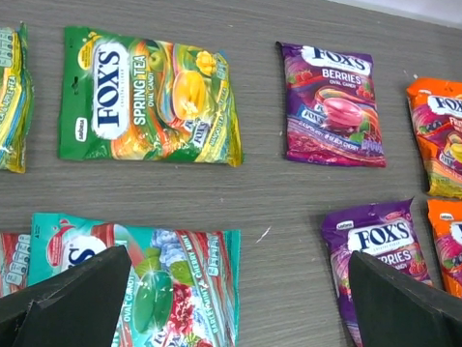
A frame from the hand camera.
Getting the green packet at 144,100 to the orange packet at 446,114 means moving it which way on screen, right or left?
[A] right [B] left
A
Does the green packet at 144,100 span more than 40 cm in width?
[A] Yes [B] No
B
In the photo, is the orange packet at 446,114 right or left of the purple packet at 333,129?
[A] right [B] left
A
